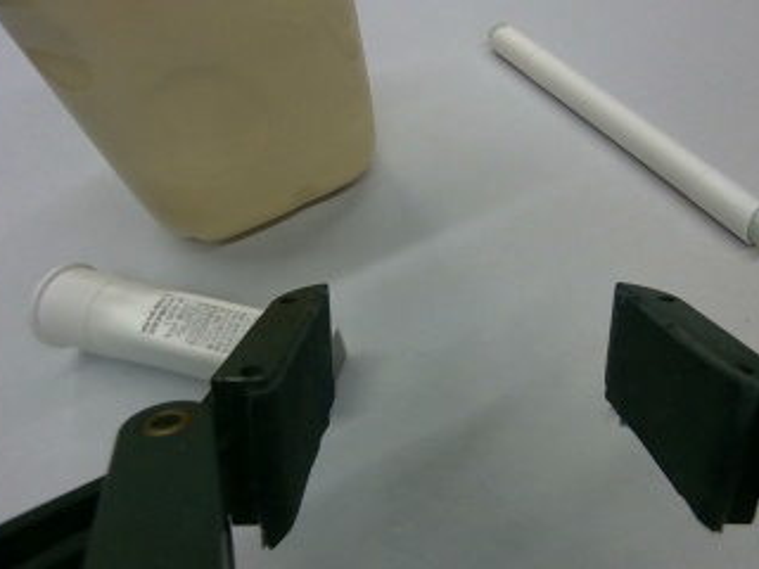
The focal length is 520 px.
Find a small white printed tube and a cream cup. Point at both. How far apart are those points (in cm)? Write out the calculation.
Small white printed tube: at (129, 318), depth ~ 14.4 cm
Cream cup: at (200, 107), depth ~ 13.7 cm
Gap across the image ~ 6.2 cm
Depth gap = 14.4 - 13.7 = 0.7 cm
Total distance = sqrt(gap across the image**2 + depth gap**2) = sqrt(6.2**2 + 0.7**2) = 6.2 cm
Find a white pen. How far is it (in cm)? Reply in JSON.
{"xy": [639, 133], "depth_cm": 18.9}
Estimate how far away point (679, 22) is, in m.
0.247
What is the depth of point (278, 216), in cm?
19.2
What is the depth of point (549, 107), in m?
0.218
